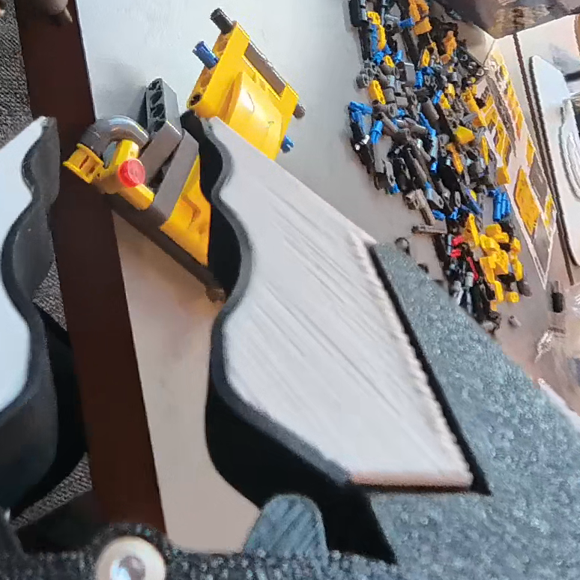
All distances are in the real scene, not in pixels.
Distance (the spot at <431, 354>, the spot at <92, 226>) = 4.9 inches
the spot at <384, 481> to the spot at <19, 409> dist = 1.6 inches
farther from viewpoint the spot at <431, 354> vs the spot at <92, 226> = the spot at <92, 226>
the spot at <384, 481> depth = 2.8 inches
